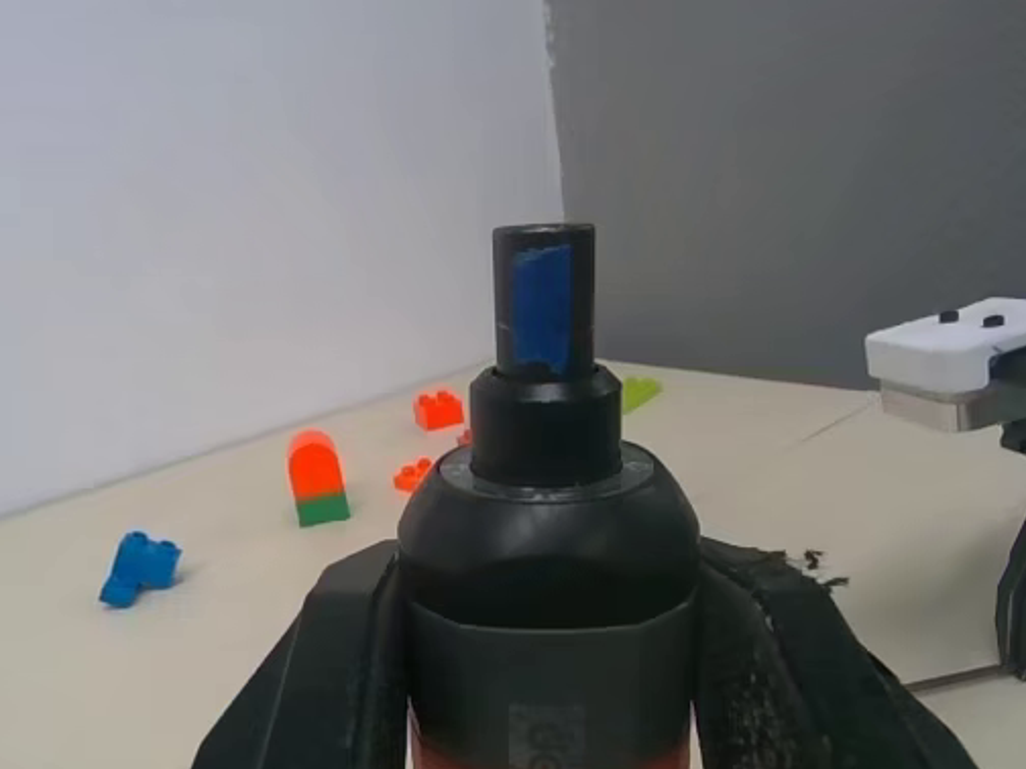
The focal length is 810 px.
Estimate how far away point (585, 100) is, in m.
0.788
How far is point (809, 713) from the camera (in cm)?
6.3
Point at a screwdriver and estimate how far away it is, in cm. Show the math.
Location: (548, 672)
Opposite edges: (400, 600), (695, 600)
Span in pixels = 695 - 400 = 295 px
True span ≈ 3.1 cm
Depth = focal length * true span / span in pixels = 810 * 3.1 / 295 = 8.5 cm
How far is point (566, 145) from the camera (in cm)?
82.4
